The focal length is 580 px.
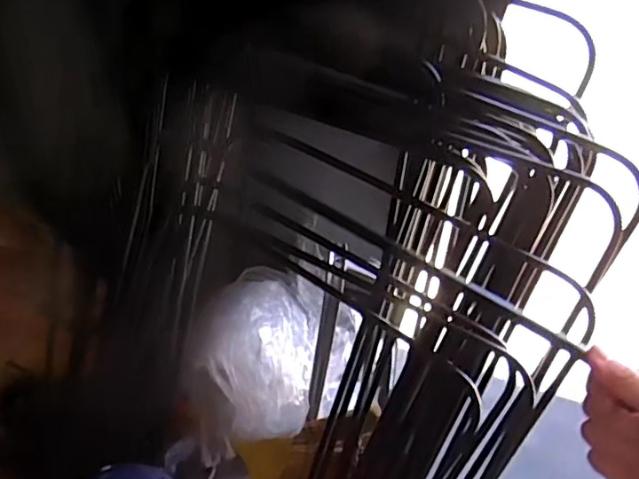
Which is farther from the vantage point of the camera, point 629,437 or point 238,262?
point 238,262

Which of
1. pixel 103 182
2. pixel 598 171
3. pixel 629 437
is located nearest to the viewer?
pixel 629 437

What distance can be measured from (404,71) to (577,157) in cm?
24.6

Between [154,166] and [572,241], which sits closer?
[572,241]

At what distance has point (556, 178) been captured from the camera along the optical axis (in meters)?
0.61

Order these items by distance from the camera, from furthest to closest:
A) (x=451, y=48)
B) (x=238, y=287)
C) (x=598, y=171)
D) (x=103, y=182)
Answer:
(x=238, y=287)
(x=103, y=182)
(x=451, y=48)
(x=598, y=171)

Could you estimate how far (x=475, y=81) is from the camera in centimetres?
66.2

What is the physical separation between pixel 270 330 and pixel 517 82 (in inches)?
20.35

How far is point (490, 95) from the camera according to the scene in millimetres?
658

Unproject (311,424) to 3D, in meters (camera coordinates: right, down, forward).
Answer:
(-0.013, 0.321, 1.010)

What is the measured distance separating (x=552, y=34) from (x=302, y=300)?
2.093ft

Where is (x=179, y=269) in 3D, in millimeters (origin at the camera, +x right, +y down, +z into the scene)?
(-184, 39, 767)

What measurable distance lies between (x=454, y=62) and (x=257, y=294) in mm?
513

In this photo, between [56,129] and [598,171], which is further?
[56,129]

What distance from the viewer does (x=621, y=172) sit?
575mm

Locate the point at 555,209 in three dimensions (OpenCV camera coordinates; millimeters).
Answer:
(252, -32, 622)

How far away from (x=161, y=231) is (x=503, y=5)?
49.6cm

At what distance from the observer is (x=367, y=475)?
2.923 feet

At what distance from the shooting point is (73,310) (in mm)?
855

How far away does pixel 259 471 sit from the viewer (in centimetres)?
107.2

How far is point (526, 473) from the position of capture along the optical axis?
105.9 cm

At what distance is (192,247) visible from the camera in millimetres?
742

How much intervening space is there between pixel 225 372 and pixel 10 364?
0.51 m
